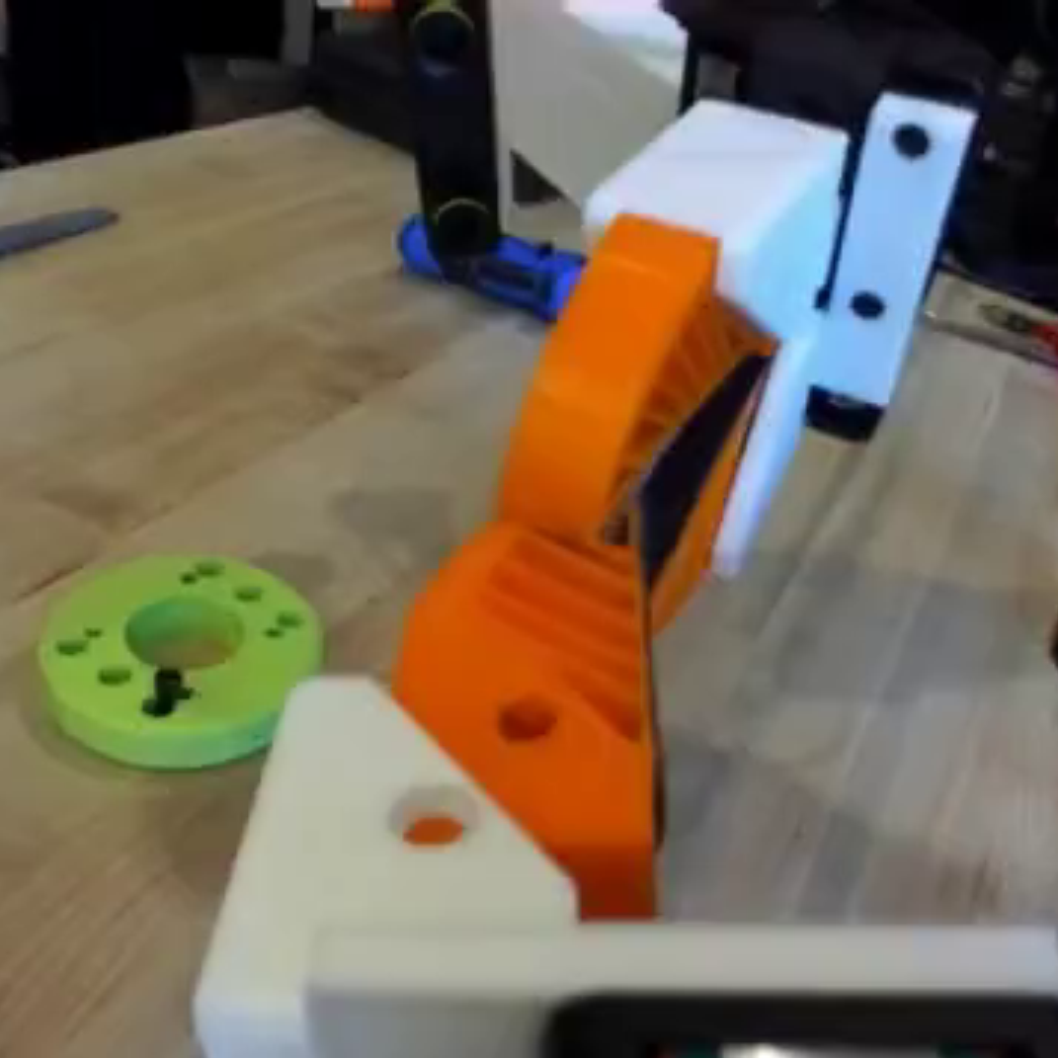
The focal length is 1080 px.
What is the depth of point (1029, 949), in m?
0.083
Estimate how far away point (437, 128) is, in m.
0.348
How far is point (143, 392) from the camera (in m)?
0.503
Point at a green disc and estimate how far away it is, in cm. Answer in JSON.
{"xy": [188, 611], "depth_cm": 37.2}
